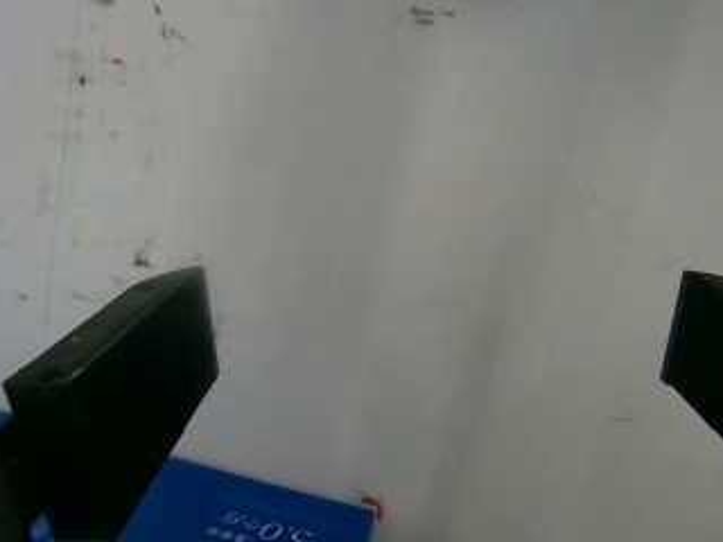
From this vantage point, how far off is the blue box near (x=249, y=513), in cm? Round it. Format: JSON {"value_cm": 18}
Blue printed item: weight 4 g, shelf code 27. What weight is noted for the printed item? Its weight is noted as 4 g.
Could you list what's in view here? I can see two black gripper fingers, a blue item with pale printing, and a whitish surface with dark smudges and a small red mark.
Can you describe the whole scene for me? A pair of dark gripper fingers reaches in from the left and right over a pale, scuffed surface. A blue object with light lettering pokes in at the bottom left, and a small reddish mark sits by its corner. The space between the fingers looks empty.
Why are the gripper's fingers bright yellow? They aren't yellow; the gripper's fingers are black.
